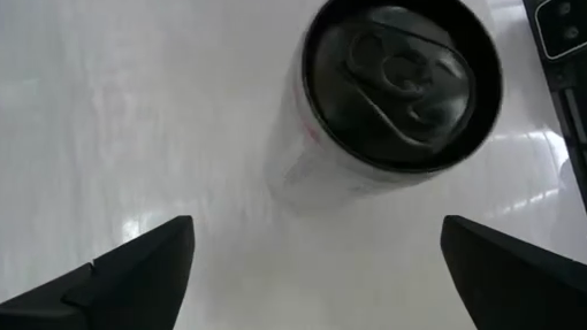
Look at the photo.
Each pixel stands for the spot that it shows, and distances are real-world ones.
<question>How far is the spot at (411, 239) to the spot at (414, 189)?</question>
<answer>Around 3.6 cm, point to point.</answer>
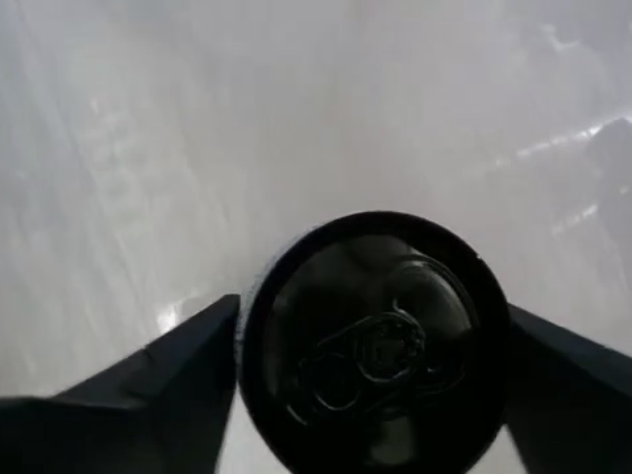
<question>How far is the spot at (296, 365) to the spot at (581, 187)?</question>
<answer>Around 25.3 cm, point to point.</answer>
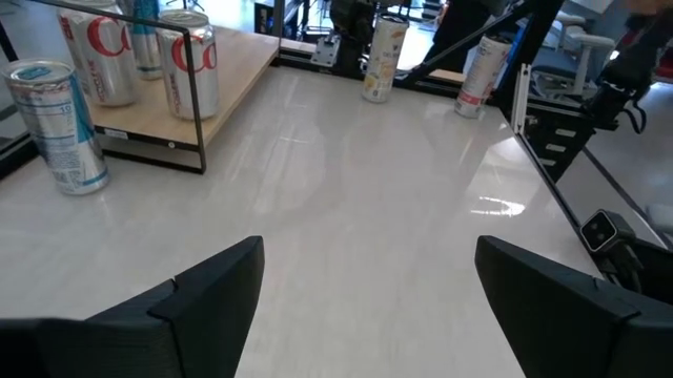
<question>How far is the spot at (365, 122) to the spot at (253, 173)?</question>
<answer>Around 27.2 cm, point to point.</answer>
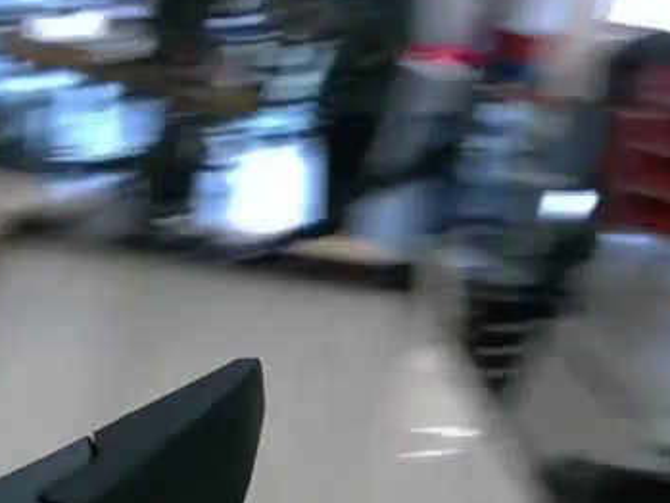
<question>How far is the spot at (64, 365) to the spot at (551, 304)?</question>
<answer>Around 80.0 cm, point to point.</answer>
